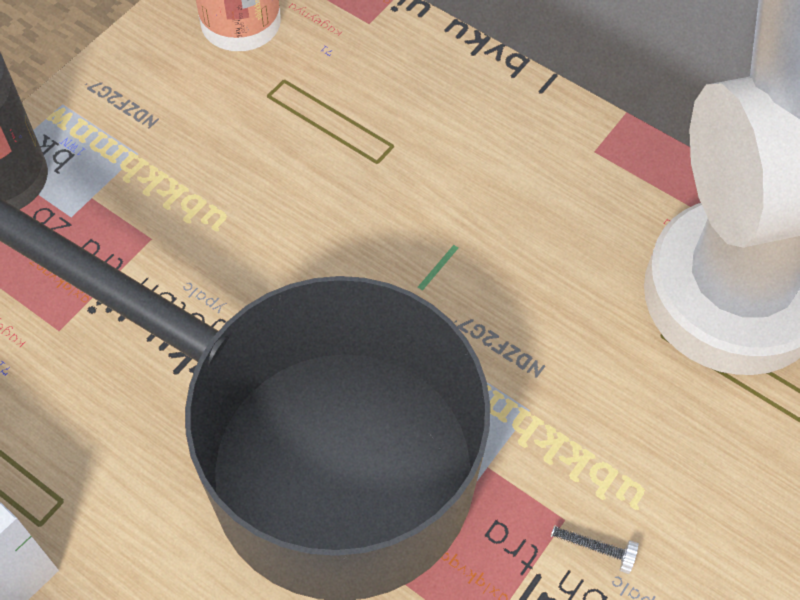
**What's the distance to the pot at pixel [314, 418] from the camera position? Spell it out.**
seventy-five centimetres

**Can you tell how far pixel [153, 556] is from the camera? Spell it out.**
seventy-one centimetres

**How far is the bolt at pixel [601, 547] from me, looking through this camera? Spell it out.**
seventy centimetres

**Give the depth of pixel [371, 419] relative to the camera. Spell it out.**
seventy-five centimetres

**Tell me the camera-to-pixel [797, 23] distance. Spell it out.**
fifty-nine centimetres

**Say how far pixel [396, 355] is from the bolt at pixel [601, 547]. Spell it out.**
eighteen centimetres

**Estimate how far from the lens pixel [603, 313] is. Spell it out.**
eighty centimetres

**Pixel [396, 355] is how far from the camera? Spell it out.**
seventy-six centimetres

